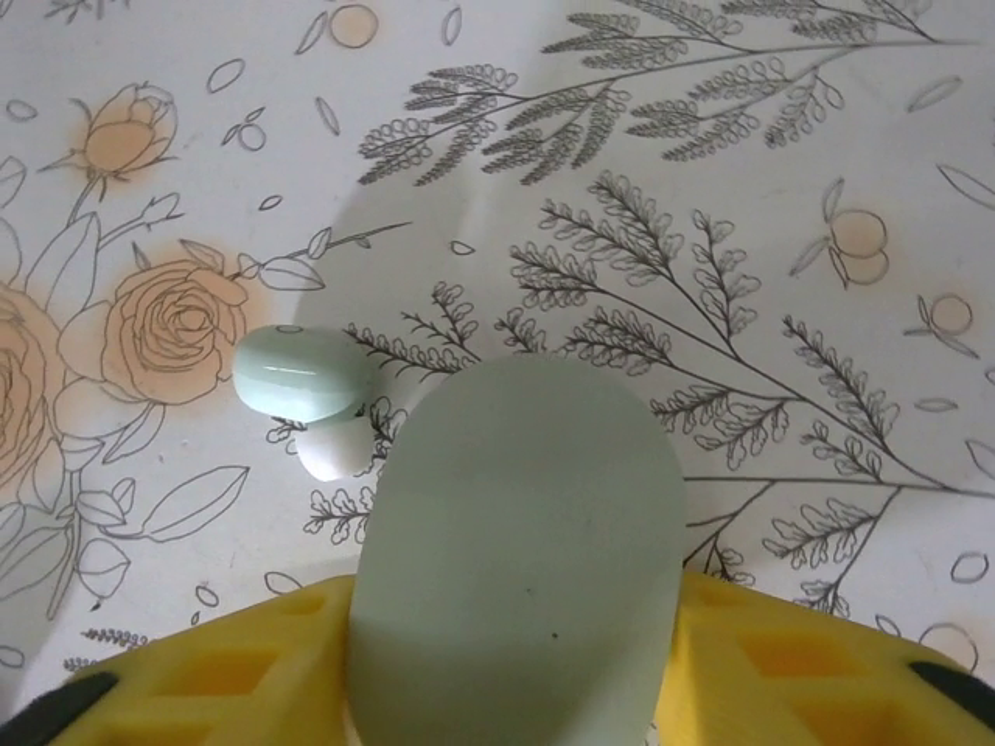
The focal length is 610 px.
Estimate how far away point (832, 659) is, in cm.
6.9
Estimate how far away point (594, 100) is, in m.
0.110
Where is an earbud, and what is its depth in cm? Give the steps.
Pixel: (308, 376)
Endpoints: (302, 328), (305, 466)
Span in the image = √((305 - 302)² + (466 - 328)²) = 138 px
Physical span ≈ 2.2 cm
Depth = focal length · physical span / span in the image = 610 · 2.2 / 138 = 9.7 cm
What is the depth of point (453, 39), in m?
0.113
